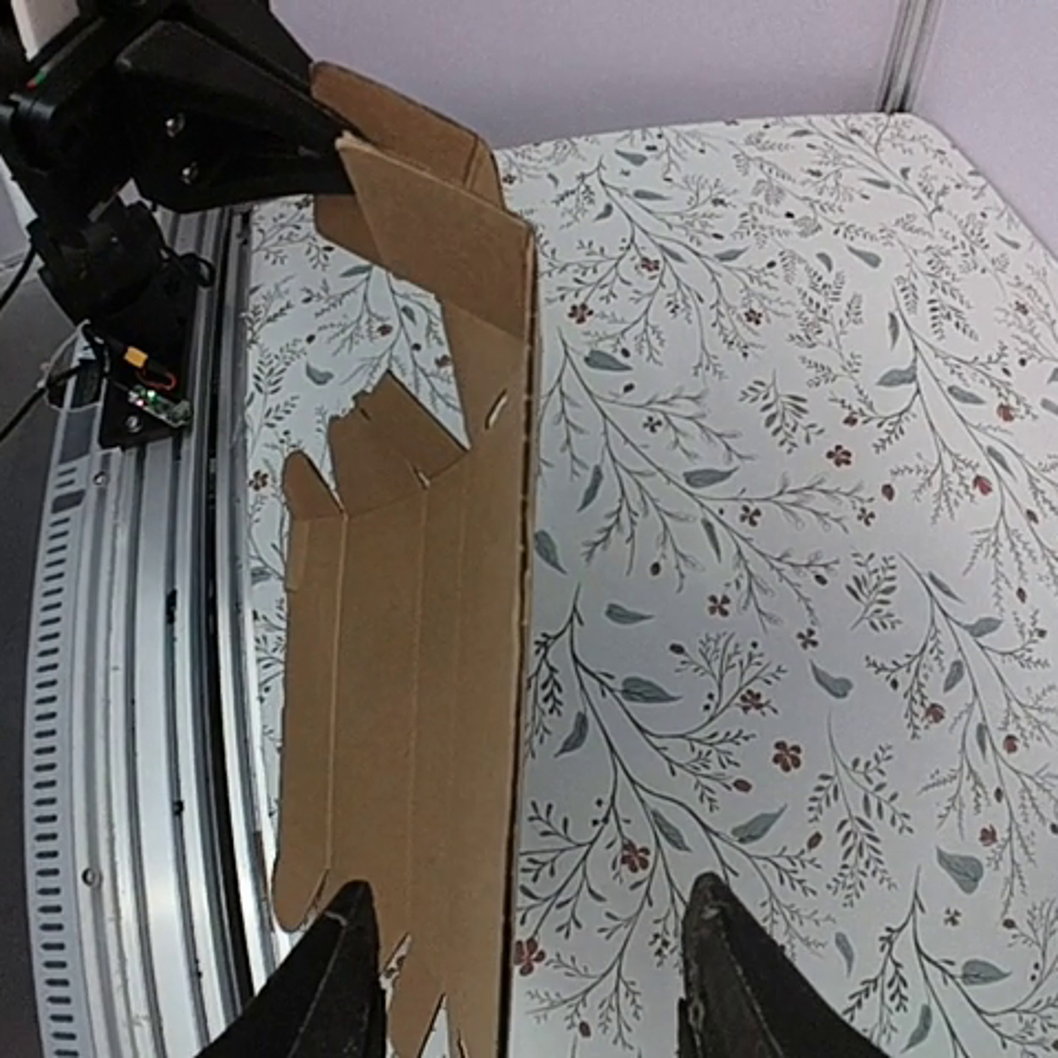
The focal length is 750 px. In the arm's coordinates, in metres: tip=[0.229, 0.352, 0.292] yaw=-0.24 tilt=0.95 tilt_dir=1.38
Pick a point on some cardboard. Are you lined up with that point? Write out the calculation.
Cardboard: pixel (411, 560)
Spot straight below the gripper: (565, 912)
Error right in the picture ≈ -0.053 m
Error up in the picture ≈ 0.132 m
Picture right, in the arm's axes = (cos(yaw), sin(yaw)) = (cos(-0.24), sin(-0.24)) = (0.971, -0.238)
Picture up, in the arm's axes = (-sin(yaw), cos(yaw)) = (0.238, 0.971)
Move = error right * picture right + error up * picture up = -0.053 * (0.971, -0.238) + 0.132 * (0.238, 0.971) = (-0.020, 0.141) m
Target = tip + move = (0.229, 0.352) + (-0.020, 0.141) = (0.209, 0.493) m
Length of the move = sqrt((-0.020)^2 + 0.141^2) = 0.142 m
Lined up (within 0.02 m)? 0.142 >= 0.02, so no
